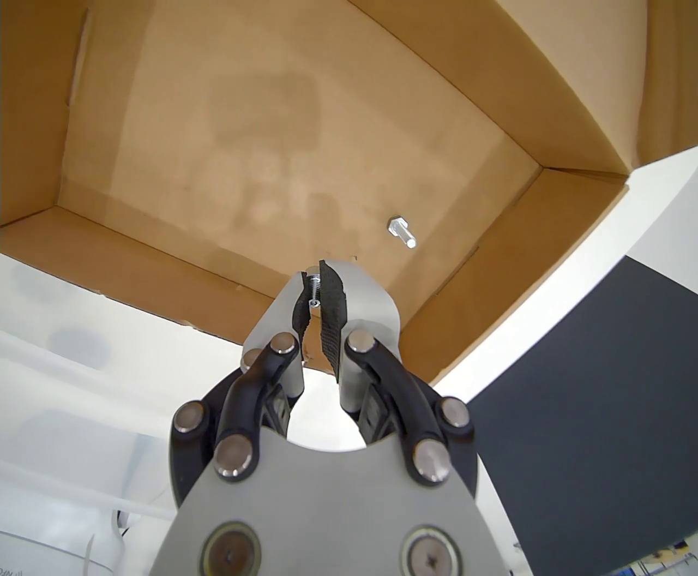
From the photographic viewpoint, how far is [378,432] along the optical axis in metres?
0.08

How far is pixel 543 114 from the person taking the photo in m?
0.13

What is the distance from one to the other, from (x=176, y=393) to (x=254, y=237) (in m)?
0.22

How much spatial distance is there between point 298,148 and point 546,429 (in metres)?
0.94

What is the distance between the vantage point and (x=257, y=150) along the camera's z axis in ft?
0.57

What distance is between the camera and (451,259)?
0.731 feet

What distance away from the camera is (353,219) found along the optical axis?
0.20 metres

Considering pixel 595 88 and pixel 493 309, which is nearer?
pixel 595 88

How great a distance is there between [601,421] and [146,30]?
1.01 meters

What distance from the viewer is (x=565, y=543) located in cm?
52.8

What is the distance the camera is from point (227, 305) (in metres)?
0.19

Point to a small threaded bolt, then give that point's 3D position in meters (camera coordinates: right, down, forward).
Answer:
[314, 286], at (-0.010, 0.003, 0.127)

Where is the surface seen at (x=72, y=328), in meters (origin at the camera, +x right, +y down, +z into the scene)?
(-0.251, 0.046, 0.240)

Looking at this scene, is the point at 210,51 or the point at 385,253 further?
the point at 385,253

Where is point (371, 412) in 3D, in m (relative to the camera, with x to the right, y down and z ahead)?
(0.011, 0.042, 0.082)

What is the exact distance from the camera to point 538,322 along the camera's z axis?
270 mm

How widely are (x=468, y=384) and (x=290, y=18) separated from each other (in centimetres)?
38.5

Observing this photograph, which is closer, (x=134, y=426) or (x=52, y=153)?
(x=52, y=153)
